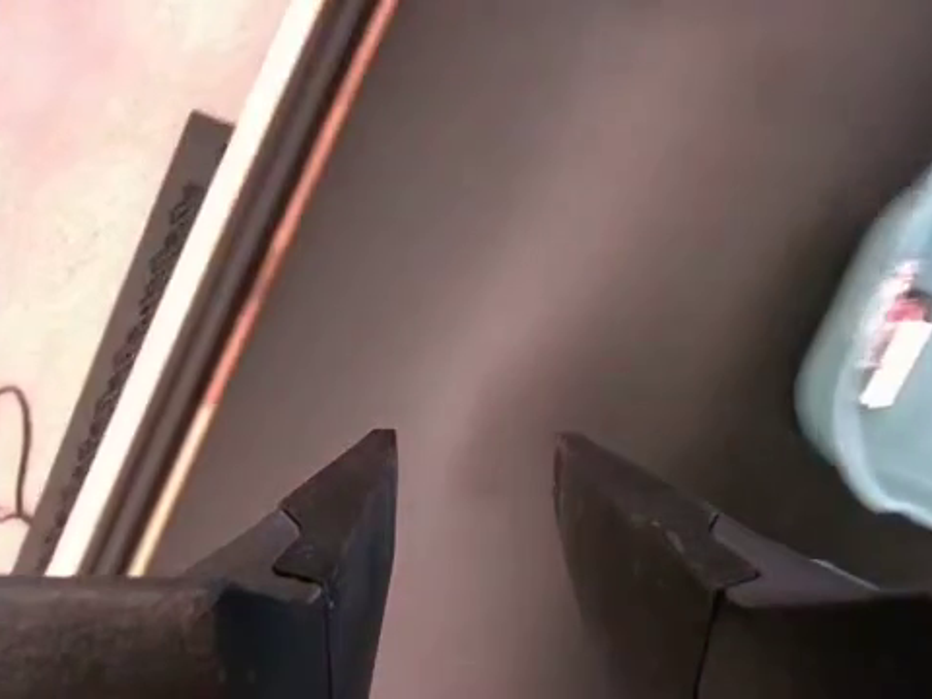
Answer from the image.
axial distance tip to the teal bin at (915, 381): 0.14m
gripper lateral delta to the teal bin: 0.19m to the right
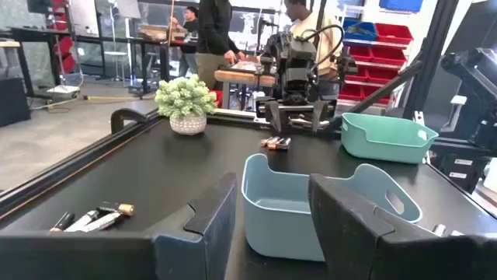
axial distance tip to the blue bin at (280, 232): 0.11m
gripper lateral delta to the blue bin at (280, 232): 0.02m to the right
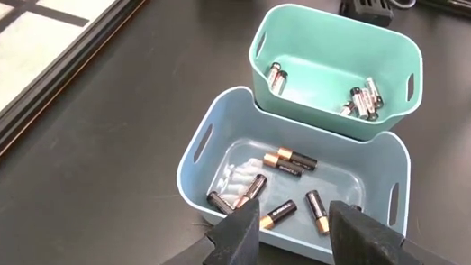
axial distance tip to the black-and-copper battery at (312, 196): 0.19m
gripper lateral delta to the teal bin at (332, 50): 0.08m to the right
